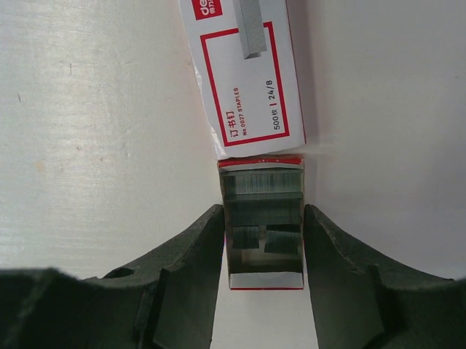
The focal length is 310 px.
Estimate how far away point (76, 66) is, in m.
0.13
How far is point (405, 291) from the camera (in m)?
0.04
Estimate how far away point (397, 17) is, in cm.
12.3
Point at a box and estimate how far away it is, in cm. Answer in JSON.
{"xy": [237, 29], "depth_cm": 11.2}
